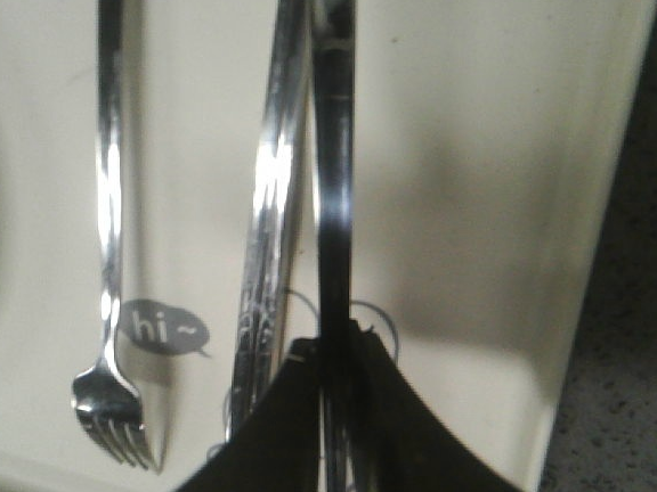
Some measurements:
How far away from the viewer does the fork located at (110, 252) sit? No need to be exact. Answer in a sentence. The distance between the lens and the fork located at (110, 252) is 17cm.
Please verify whether the lens is less than 30cm from the chopsticks located at (273, 193). Yep
Estimate the camera's range to the spoon handle located at (334, 193). No need to be exact. Answer in a sentence. In this image, the depth of the spoon handle located at (334, 193) is roughly 10cm.
How far is the chopsticks located at (273, 193) from the fork located at (110, 252)? No need to be exact. Answer in a sentence. The Euclidean distance from the chopsticks located at (273, 193) to the fork located at (110, 252) measures 6cm.
Estimate the camera's range to the spot at pixel (300, 162). No need to be exact. Answer in a sentence. Seen from the camera, the spot at pixel (300, 162) lies at a depth of 15cm.
